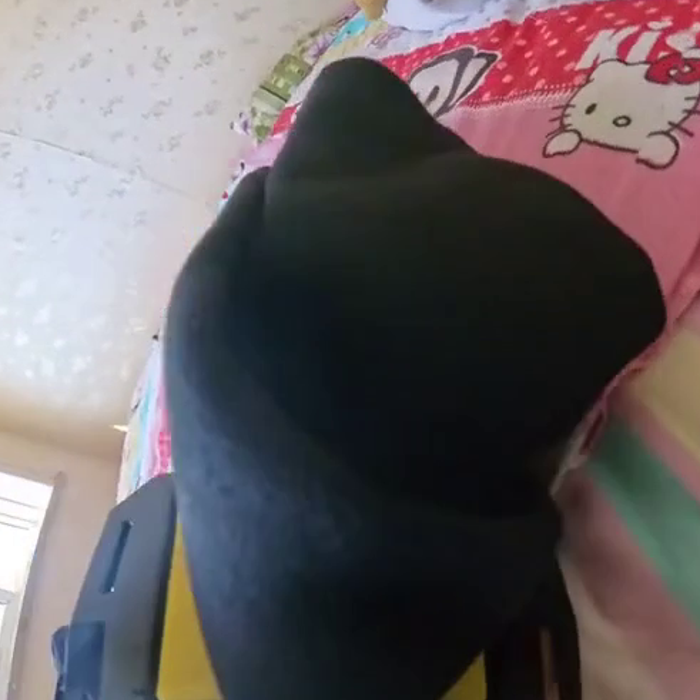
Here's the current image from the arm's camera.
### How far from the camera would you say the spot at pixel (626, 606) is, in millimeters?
~68 millimeters

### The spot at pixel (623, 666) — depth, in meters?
~0.060 meters

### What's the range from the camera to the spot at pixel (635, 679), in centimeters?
~5.6 centimeters

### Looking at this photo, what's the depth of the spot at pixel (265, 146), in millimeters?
~1106 millimeters

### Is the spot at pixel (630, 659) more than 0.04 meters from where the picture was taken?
Yes

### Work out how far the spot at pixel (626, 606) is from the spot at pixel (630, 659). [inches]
~0.5 inches

